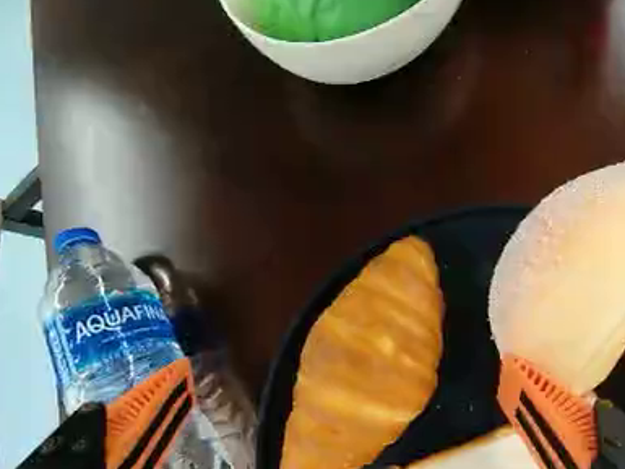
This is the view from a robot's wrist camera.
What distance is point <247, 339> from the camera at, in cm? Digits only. 24.3
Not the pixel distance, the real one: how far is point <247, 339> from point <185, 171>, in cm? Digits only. 13.8
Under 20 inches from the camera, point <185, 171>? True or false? True.
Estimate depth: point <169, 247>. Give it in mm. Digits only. 285
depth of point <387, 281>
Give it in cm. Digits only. 19.0
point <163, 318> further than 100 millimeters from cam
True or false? True.
